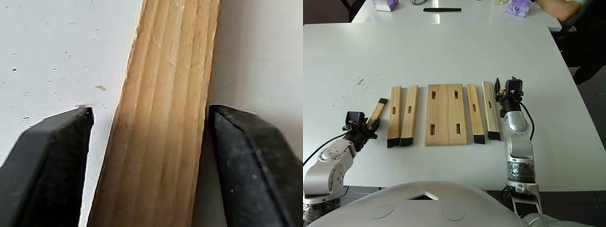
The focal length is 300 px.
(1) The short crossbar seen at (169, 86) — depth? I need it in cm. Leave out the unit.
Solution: 9.6
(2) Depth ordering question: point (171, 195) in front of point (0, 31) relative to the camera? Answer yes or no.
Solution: yes
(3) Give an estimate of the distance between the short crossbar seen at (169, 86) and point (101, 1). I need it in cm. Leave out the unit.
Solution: 5.4
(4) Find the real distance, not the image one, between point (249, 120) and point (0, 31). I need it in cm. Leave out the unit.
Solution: 10.3
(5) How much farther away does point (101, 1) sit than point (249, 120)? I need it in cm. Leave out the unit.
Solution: 4.0
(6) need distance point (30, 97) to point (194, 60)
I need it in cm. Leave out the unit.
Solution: 6.1
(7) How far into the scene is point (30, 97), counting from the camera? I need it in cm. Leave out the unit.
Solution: 11.2
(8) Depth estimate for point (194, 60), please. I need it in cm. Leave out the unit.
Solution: 10.0
